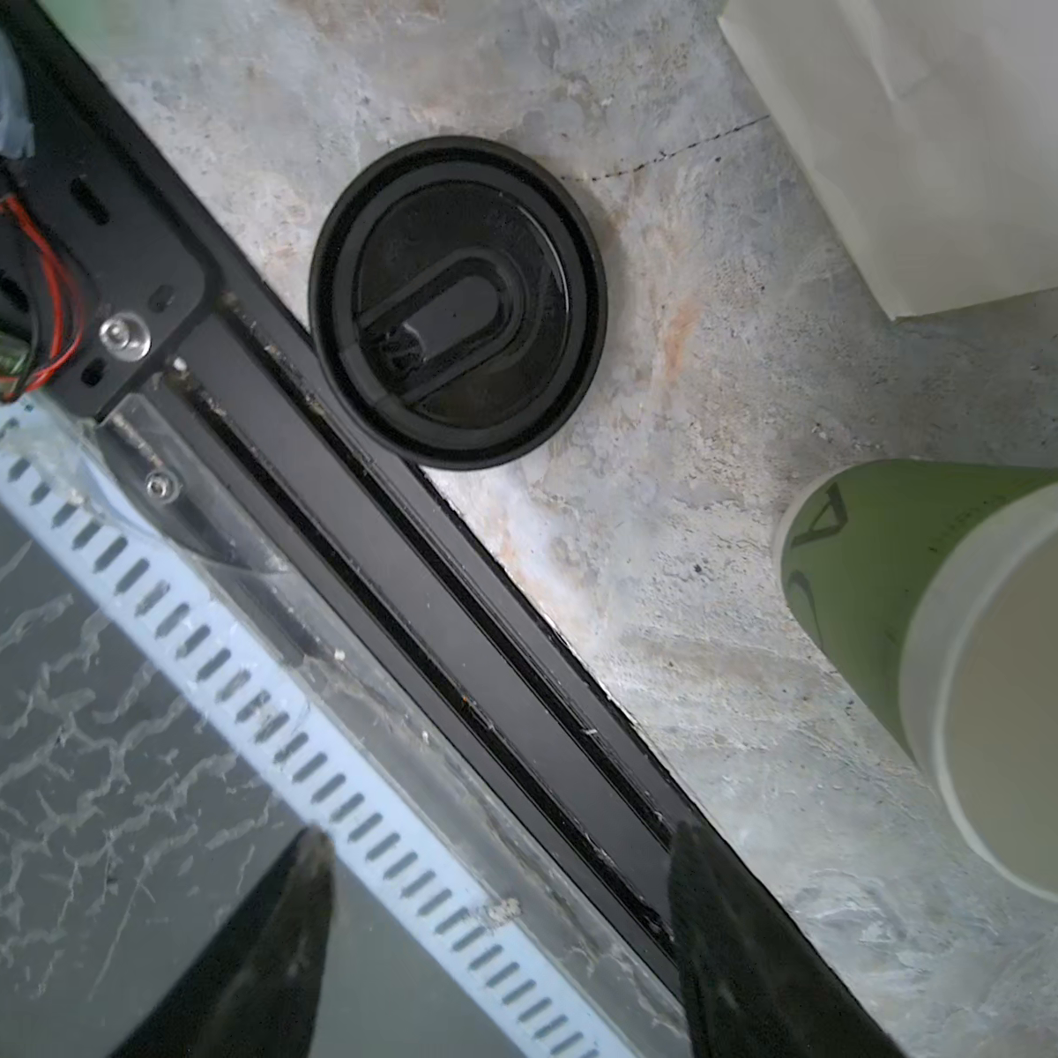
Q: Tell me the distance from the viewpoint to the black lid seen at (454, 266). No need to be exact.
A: 17 centimetres
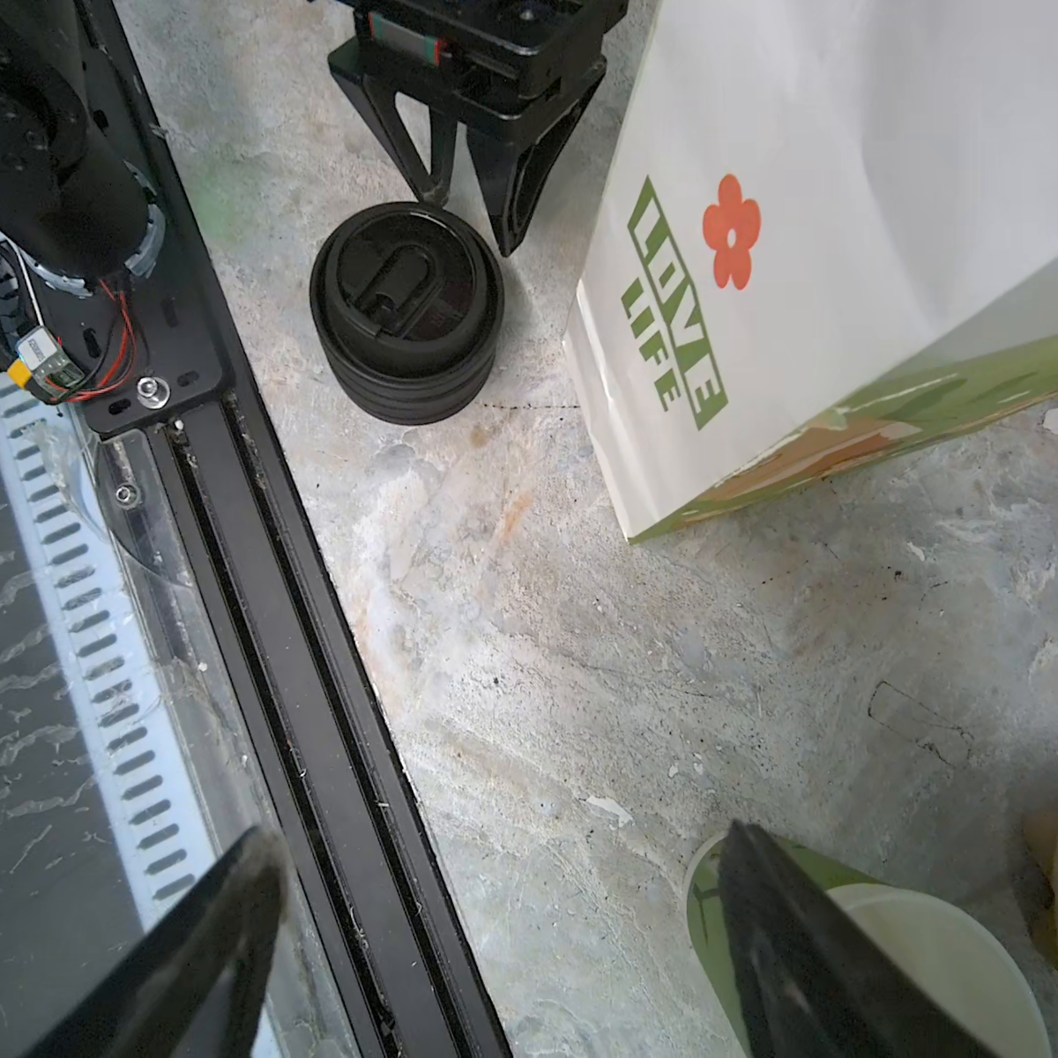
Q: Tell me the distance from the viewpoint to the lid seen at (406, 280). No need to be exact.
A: 27 centimetres
